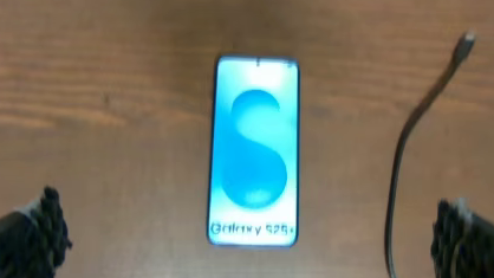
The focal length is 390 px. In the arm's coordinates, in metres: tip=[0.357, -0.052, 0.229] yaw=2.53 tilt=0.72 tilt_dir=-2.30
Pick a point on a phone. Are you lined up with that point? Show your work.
Phone: at (253, 214)
Spot straight below the gripper: (225, 200)
Offset right in the image ≈ 0.024 m
Offset up in the image ≈ -0.011 m
Image right, in the arm's axes = (cos(yaw), sin(yaw)) = (cos(2.53), sin(2.53)) = (-0.819, 0.574)
Image up, in the arm's axes = (-sin(yaw), cos(yaw)) = (-0.574, -0.819)
Move = offset right × image right + offset up × image up = 0.024 × (-0.819, 0.574) + (-0.011) × (-0.574, -0.819) = (-0.013, 0.023) m
Target = tip + move = (0.357, -0.052) + (-0.013, 0.023) = (0.344, -0.029) m
Length of the move = √((-0.013)² + 0.023²) = 0.026 m
Lined up (within 0.02 m)? 0.026 ≥ 0.02, so no
